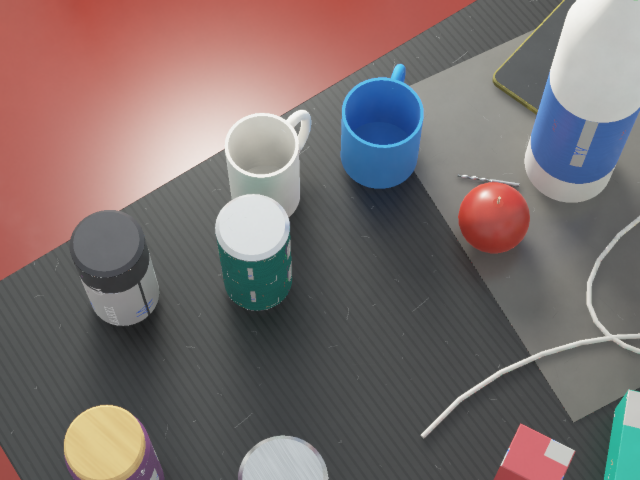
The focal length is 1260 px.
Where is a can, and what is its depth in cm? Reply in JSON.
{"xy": [255, 251], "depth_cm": 110.0}
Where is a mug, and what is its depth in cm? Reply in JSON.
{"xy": [267, 154], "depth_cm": 125.1}
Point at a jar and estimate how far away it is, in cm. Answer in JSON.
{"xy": [110, 447], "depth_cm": 101.2}
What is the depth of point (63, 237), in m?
2.12
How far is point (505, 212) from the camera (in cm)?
118.2
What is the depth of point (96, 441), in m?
1.01
